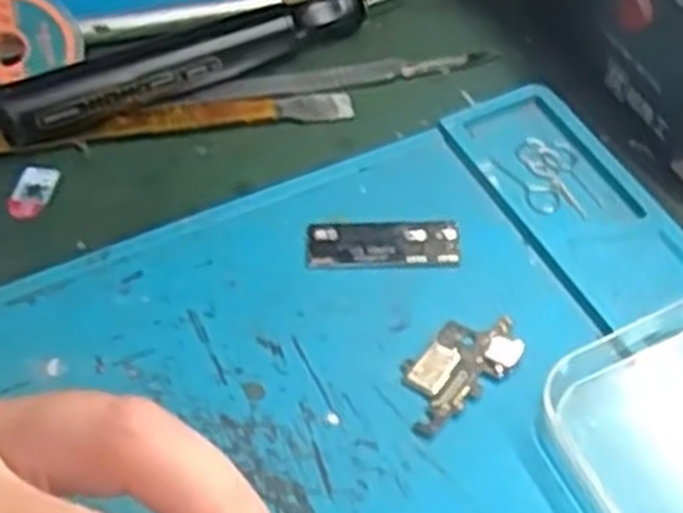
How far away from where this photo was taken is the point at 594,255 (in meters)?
0.289

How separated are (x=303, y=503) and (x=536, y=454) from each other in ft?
0.198

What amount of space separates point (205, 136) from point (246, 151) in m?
0.014

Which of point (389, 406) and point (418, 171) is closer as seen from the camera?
point (389, 406)

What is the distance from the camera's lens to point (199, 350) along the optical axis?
10.78 inches

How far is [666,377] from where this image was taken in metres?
0.254

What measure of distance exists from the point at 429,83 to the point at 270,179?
0.226 feet

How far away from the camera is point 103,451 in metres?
0.171

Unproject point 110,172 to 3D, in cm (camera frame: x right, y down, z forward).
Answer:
(-7.0, -2.5, 32.3)

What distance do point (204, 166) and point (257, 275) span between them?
0.048m

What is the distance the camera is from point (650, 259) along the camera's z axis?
0.285m

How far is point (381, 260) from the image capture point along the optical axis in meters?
0.292

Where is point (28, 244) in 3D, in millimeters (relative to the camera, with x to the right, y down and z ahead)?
(-90, -2, 304)

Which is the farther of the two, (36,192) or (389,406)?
(36,192)

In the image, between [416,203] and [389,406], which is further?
[416,203]

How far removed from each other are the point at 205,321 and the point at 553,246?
4.06 inches

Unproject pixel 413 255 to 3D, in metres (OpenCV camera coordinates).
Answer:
(0.021, 0.000, 0.291)

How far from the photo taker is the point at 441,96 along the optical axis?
34.0cm

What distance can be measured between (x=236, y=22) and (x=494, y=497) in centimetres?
18.5

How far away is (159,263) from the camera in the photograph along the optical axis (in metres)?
0.294

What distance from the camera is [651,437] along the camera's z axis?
0.246 metres
